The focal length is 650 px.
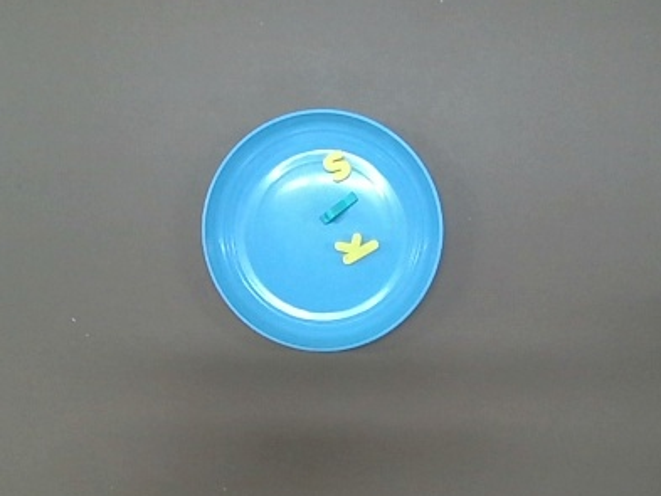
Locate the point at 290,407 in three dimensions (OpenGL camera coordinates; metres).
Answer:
(-0.036, -0.141, -0.568)

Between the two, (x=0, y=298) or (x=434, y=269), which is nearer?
(x=434, y=269)

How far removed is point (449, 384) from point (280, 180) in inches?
8.96

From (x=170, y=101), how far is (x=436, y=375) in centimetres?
32.7

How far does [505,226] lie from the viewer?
21.82 inches

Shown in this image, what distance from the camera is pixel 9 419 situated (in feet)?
1.898

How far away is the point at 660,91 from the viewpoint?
21.42 inches

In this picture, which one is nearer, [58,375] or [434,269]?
[434,269]

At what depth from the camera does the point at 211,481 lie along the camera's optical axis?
57.3 cm

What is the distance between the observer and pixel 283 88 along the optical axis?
55.6 cm

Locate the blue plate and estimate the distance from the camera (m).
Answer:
(274, 268), 0.555 m

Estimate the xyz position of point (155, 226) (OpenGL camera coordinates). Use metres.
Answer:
(-0.151, 0.018, -0.565)

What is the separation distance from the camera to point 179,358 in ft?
1.869

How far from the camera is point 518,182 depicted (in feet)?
1.811

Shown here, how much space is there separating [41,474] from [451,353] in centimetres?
38.6

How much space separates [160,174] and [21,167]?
124 millimetres

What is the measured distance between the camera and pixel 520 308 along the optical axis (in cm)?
55.6
